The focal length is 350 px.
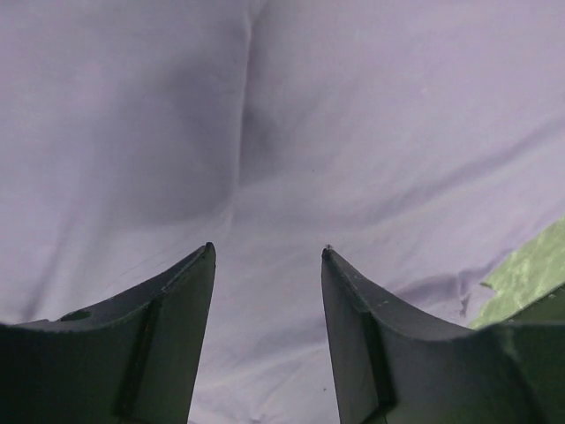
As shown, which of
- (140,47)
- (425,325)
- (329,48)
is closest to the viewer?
(425,325)

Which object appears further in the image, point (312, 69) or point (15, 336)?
point (312, 69)

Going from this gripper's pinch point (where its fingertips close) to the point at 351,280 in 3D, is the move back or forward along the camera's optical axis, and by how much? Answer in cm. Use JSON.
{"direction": "back", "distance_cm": 4.4}

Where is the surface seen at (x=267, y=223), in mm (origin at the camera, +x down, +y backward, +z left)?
(6, -213, 8)

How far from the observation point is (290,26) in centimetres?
16.7

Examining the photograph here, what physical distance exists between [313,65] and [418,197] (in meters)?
0.121

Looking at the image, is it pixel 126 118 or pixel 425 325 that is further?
pixel 126 118

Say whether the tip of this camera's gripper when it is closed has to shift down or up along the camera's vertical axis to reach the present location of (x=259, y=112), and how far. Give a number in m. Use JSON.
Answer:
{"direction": "up", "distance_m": 0.071}

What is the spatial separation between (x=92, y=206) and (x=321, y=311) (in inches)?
6.82

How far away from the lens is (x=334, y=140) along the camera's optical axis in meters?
0.202

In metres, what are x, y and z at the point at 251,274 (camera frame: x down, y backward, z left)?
(0.039, -0.226, 0.020)

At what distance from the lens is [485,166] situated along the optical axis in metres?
0.250

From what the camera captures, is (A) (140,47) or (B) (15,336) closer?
(B) (15,336)

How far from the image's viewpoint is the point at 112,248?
18.8 cm

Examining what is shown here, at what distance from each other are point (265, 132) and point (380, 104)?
71mm

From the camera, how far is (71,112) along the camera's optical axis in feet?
0.503

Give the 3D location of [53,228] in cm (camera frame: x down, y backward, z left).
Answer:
(0.7, -17.3, 11.5)

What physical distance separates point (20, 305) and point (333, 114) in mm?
201

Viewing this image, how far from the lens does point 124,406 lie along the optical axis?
0.236ft

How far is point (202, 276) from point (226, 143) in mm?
82

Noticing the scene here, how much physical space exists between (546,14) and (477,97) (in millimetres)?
60

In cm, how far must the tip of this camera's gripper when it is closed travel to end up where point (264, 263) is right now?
7.8

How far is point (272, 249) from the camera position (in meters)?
0.223

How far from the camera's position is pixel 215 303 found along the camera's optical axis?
228 millimetres

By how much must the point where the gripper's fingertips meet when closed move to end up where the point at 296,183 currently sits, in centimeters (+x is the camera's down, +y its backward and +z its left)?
(-3.6, -5.7, -1.5)

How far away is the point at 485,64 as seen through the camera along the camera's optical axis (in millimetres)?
212

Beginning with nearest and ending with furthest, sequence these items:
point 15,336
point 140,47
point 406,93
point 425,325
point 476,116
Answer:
point 15,336
point 425,325
point 140,47
point 406,93
point 476,116
